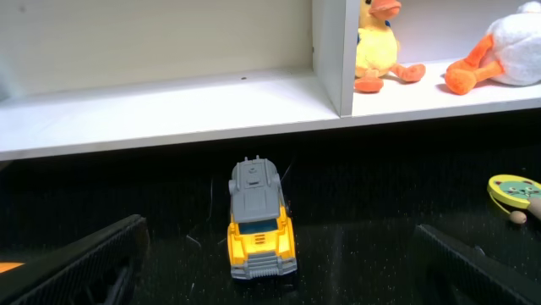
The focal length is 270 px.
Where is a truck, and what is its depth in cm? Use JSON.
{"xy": [259, 230], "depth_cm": 22.9}
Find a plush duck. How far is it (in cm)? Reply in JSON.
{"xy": [504, 58], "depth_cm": 29.2}
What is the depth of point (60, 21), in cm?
40.6
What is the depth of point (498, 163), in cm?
34.0
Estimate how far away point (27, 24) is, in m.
0.41
